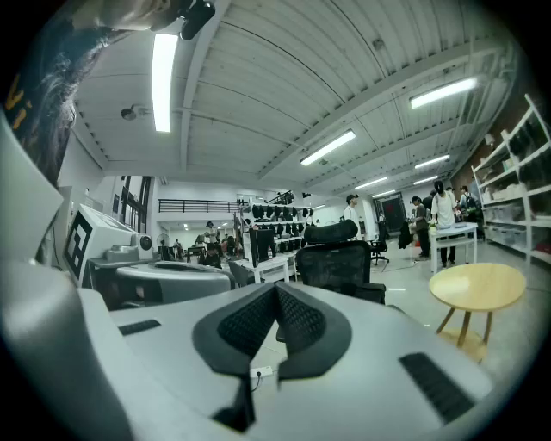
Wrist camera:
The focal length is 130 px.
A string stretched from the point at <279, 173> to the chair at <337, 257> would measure 3139mm.
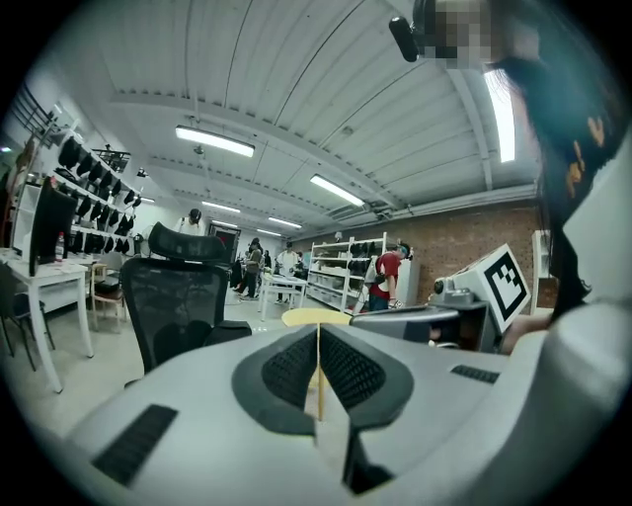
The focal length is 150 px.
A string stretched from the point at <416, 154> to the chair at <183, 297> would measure 2791mm.
